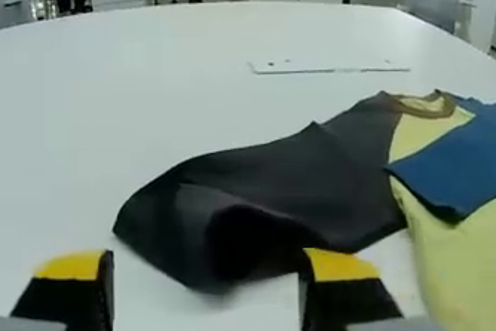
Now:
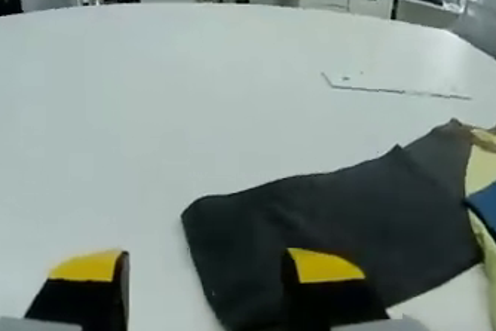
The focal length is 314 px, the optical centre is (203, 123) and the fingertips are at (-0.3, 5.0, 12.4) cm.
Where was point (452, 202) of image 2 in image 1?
[371, 170]
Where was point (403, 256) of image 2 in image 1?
[314, 224]
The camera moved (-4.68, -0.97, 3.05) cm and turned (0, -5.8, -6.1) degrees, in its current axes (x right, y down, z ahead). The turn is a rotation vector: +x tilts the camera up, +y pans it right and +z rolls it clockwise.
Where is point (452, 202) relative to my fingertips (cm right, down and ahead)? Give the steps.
In image 1: (371, 170)
Lens distortion: too large to triangulate
Depth by eye: about 20.1 cm
Right of the camera: about 21.5 cm
Down from the camera: about 6.9 cm
Offset = (right, down, depth) - fingertips = (21.5, 6.9, 20.1) - (-0.3, 5.0, 12.4) = (21.8, 1.9, 7.7) cm
Between the fingers? no
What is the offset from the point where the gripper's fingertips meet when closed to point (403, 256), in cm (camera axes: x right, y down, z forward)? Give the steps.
In image 1: (314, 224)
Lens distortion: too large to triangulate
Depth by eye: about 16.8 cm
Right of the camera: about 13.6 cm
Down from the camera: about 9.1 cm
Offset = (right, down, depth) - fingertips = (13.6, 9.1, 16.8) - (-0.3, 5.0, 12.4) = (13.9, 4.1, 4.4) cm
Between the fingers? no
